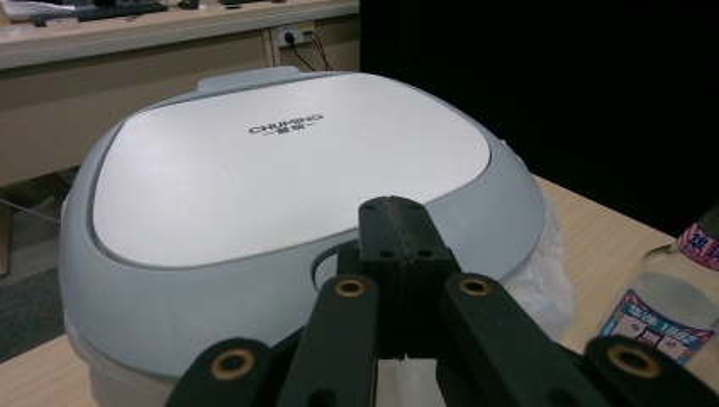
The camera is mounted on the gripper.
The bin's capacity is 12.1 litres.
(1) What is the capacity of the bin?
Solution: The bin's capacity is 12.1 litres.
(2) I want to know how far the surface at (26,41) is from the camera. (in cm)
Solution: 106.4 cm.
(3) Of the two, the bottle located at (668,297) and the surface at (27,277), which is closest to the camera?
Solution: The bottle located at (668,297).
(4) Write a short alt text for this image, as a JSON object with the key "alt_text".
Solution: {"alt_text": "A black robot gripper in front of a lidded grey and white bin on a wooden table, with a labelled bottle to the right"}
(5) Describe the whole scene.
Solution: A bin with a grey rim and a pale lid stands on a light wooden surface, with a plastic bag lining showing around its edge. A black gripper reaches in from the bottom, and a clear bottle with a colourful label is at the right. Behind them are another desk, a wall socket with a plug, and a dark area.
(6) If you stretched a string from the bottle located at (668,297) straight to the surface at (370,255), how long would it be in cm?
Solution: 28.2 cm.
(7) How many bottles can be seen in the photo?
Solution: There is one bottle.
